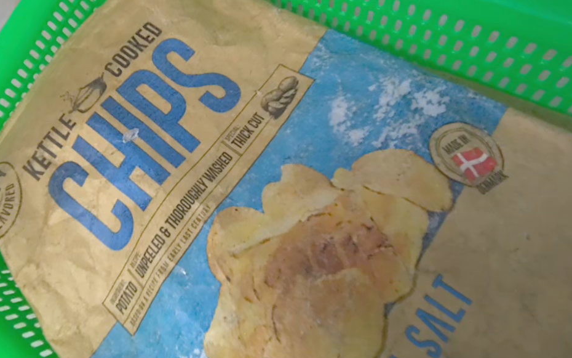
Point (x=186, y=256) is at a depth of 18.8 cm.
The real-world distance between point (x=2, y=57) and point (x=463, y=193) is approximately 25.8 cm.
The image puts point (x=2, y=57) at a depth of 22.0 cm.
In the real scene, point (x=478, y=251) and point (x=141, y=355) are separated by 14.8 cm, point to point.
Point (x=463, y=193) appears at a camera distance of 19.7 cm.
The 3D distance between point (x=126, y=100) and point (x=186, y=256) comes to 8.3 cm.
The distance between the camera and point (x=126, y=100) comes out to 20.5 cm.
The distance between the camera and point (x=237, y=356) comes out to 18.1 cm.
